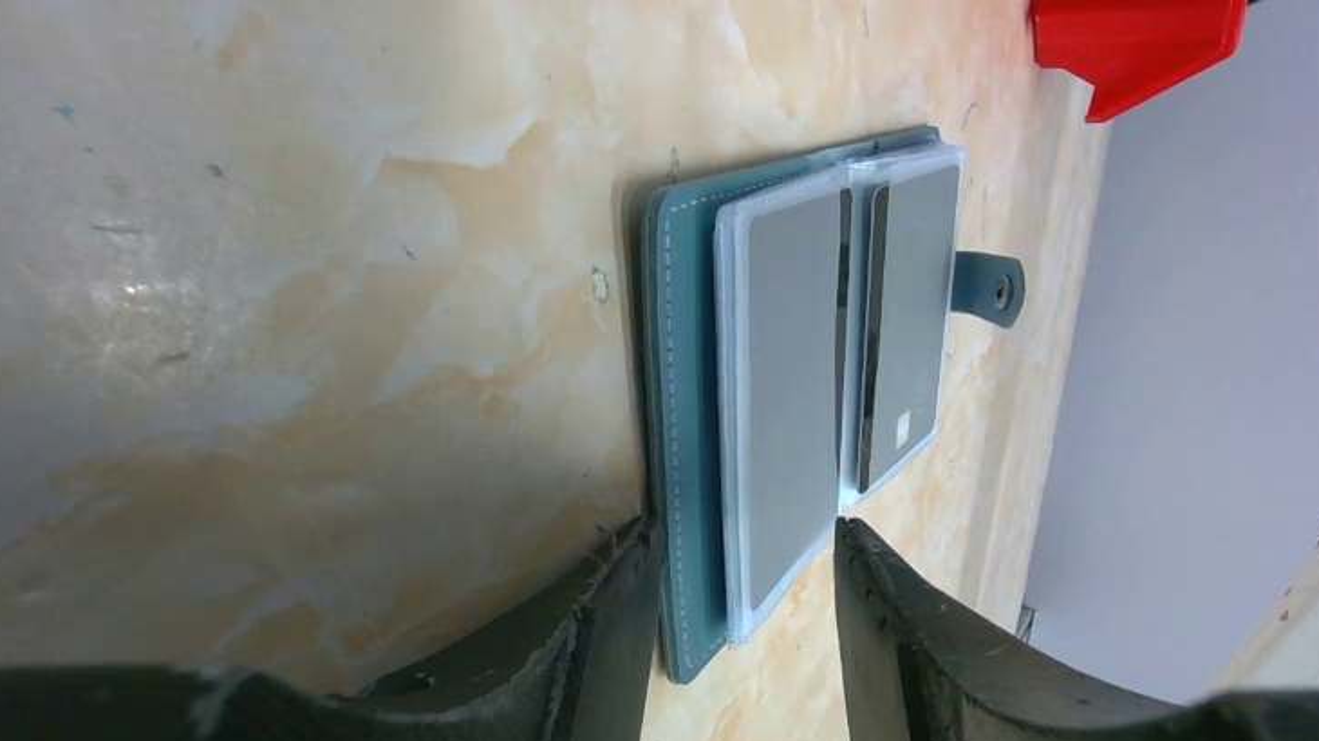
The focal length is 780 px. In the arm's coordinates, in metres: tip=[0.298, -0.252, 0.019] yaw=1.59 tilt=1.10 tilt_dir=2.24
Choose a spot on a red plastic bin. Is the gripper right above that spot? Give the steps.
Red plastic bin: at (1137, 46)
Spot straight below the gripper: (696, 523)
Error right in the picture ≈ 0.265 m
Error up in the picture ≈ 0.122 m
Picture right, in the arm's axes = (cos(yaw), sin(yaw)) = (cos(1.59), sin(1.59)) = (-0.019, 1.000)
Picture up, in the arm's axes = (-sin(yaw), cos(yaw)) = (-1.000, -0.019)
Move = error right × picture right + error up × picture up = 0.265 × (-0.019, 1.000) + 0.122 × (-1.000, -0.019) = (-0.127, 0.263) m
New position = tip + move = (0.298, -0.252) + (-0.127, 0.263) = (0.171, 0.011) m
Length of the move = √((-0.127)² + 0.263²) = 0.292 m
Lined up (within 0.02 m)? 0.292 ≥ 0.02, so no
